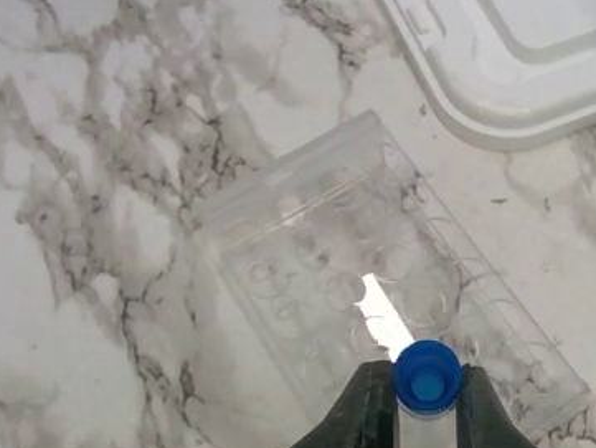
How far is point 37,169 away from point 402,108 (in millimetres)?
155

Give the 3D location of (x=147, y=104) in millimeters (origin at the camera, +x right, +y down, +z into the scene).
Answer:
(-63, -51, 339)

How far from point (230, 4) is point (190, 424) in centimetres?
19.9

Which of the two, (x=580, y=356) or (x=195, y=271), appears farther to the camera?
(x=195, y=271)

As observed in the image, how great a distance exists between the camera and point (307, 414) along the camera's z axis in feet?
0.851

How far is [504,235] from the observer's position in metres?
0.279

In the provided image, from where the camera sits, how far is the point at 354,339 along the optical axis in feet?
0.884

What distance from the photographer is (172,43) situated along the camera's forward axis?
0.354 m

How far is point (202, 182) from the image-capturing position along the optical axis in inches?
12.39

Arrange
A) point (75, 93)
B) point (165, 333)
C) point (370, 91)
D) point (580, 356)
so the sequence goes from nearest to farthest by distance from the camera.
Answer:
point (580, 356)
point (165, 333)
point (370, 91)
point (75, 93)

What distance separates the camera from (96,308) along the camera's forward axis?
29.5 cm

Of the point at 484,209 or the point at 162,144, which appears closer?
the point at 484,209

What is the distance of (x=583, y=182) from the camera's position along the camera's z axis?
28.5 centimetres

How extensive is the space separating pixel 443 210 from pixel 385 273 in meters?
0.036

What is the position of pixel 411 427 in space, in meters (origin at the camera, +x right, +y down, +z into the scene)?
(0.040, 0.073, 0.250)

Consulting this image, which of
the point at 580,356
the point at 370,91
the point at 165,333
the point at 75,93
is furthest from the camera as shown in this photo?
the point at 75,93

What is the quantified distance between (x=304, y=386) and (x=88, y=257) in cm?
10.4

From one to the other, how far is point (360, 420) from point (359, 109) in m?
0.228

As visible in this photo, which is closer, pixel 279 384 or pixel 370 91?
pixel 279 384

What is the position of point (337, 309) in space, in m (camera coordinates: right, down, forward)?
(0.016, 0.033, 0.277)

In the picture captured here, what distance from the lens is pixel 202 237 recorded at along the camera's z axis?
302 mm

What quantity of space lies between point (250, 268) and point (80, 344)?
0.068m

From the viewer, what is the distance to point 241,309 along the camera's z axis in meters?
0.284
